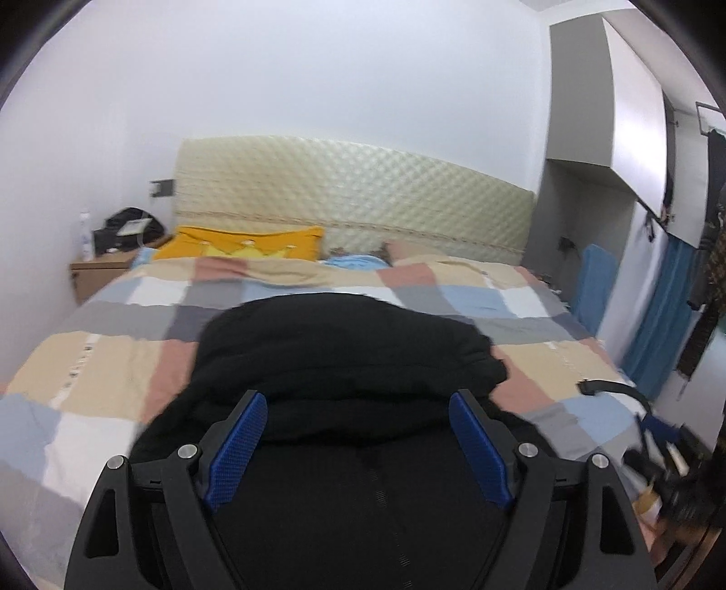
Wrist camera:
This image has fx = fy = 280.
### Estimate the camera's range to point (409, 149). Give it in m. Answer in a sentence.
The z-distance from the camera to point (409, 149) is 1.109 meters.

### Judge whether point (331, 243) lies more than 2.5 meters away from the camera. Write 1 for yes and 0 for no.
0

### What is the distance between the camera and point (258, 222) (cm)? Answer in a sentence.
Measured from the camera, point (258, 222) is 108.5 centimeters away.

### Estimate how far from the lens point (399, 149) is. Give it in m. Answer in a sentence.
Measured from the camera, point (399, 149) is 1.104 meters away.

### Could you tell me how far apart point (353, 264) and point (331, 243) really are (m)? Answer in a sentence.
Point (353, 264) and point (331, 243) are 0.176 meters apart.

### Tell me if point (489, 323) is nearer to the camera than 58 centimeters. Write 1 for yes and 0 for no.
0

